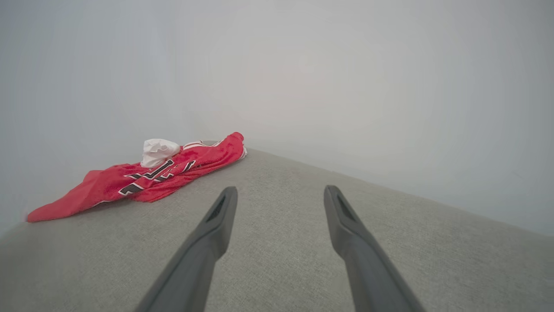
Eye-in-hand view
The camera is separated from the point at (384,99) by 0.46 meters.
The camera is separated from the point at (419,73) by 0.40 meters.
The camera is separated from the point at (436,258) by 0.24 meters.
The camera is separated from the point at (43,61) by 0.59 meters.
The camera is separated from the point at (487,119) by 0.38 meters.
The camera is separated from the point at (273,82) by 0.58 meters.
